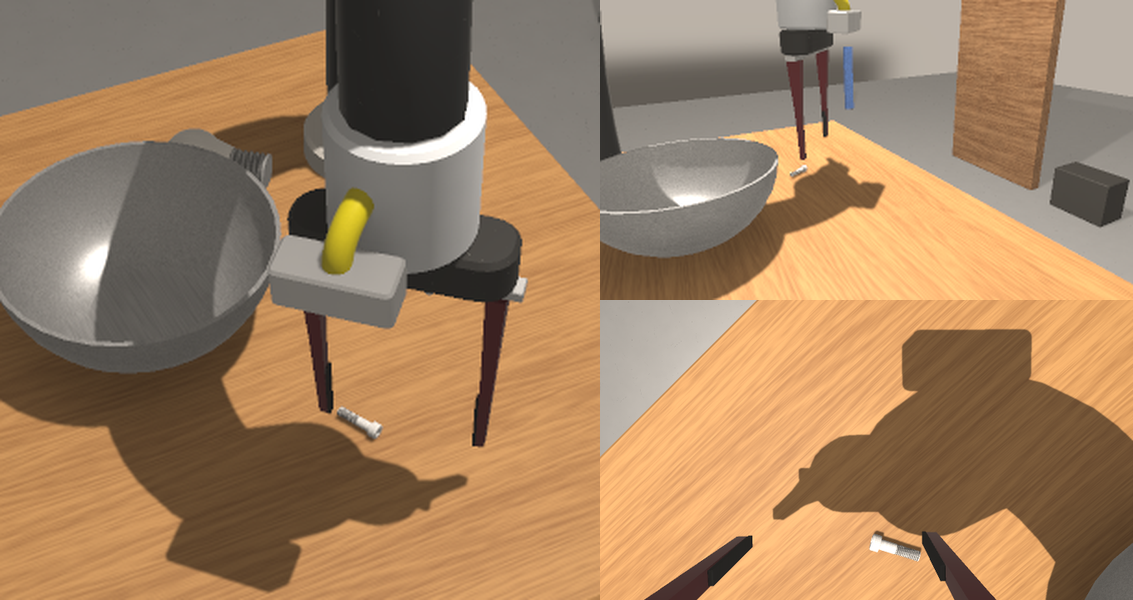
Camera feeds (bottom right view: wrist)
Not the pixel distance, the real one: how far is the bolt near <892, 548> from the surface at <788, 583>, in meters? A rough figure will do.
roughly 0.07 metres
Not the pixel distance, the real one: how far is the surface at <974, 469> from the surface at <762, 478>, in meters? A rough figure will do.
roughly 0.12 metres
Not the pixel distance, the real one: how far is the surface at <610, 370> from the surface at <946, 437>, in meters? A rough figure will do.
roughly 1.09 metres
